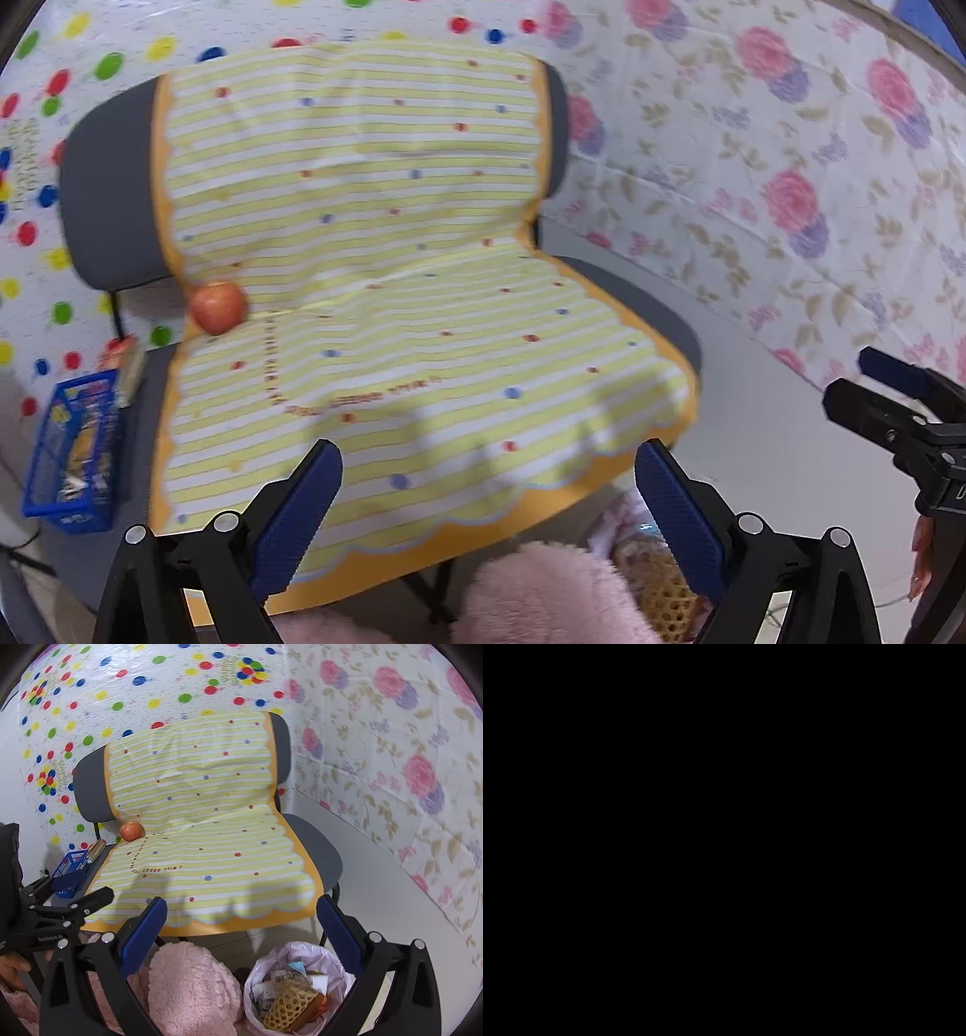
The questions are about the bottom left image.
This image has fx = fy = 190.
The nearer to the camera, of the pink-lined trash bin seen at (297, 991) and the grey chair seen at (320, 852), is the pink-lined trash bin.
Measured from the camera, the yellow striped sheet seen at (205, 840) is 20 in away.
The estimated depth of the red apple seen at (131, 832) from the camera is 21 in.
Going straight from point (112, 731) to the red apple seen at (131, 832) covers 17 in.
Point (395, 788) is at a depth of 14 in.
Measured point to point, the yellow striped sheet seen at (205, 840) and the pink-lined trash bin seen at (297, 991) are 17 in apart.
The camera sees point (112, 731) at a depth of 19 in.
